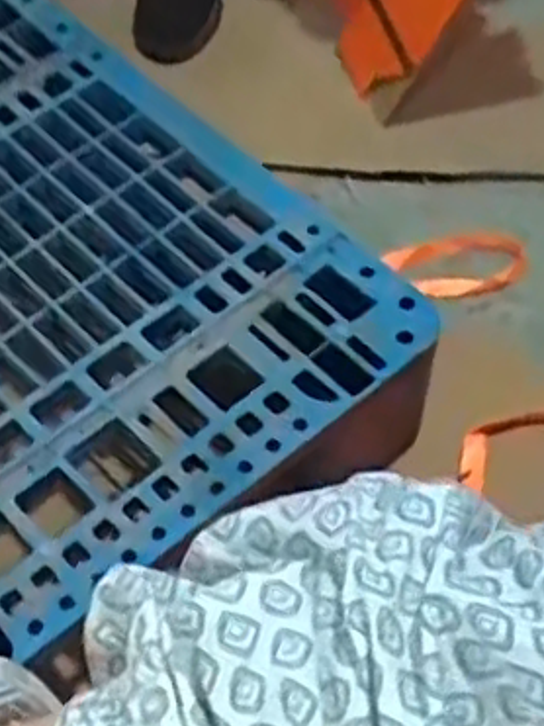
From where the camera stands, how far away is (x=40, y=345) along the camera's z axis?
2.813 feet

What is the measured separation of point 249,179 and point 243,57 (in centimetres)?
37.1

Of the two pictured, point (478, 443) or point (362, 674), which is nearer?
point (362, 674)

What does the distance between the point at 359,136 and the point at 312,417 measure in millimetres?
491

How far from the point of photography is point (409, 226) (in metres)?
1.05

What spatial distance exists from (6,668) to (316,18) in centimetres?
77.2

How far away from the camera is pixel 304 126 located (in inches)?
49.08

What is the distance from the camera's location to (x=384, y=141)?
1.19 m

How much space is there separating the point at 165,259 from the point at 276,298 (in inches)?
4.20

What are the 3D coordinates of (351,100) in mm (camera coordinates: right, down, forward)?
(81, -270, 1184)

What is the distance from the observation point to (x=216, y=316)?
0.86 metres

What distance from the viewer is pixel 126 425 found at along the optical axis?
811 mm

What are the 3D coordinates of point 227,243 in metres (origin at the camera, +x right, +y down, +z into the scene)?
(-0.037, -0.096, 0.912)

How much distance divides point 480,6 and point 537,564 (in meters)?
0.93

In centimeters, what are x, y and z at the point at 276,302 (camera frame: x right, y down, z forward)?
(0.3, -4.6, 86.3)

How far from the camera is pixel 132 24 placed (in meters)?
1.25

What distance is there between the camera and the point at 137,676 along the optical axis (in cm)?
30.1

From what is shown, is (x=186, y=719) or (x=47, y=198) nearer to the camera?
(x=186, y=719)

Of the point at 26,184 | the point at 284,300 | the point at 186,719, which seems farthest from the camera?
the point at 26,184

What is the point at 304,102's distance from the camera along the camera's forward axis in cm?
123.4

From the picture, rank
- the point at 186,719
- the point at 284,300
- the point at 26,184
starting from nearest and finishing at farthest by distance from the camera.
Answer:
the point at 186,719
the point at 284,300
the point at 26,184

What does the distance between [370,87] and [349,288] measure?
338 millimetres
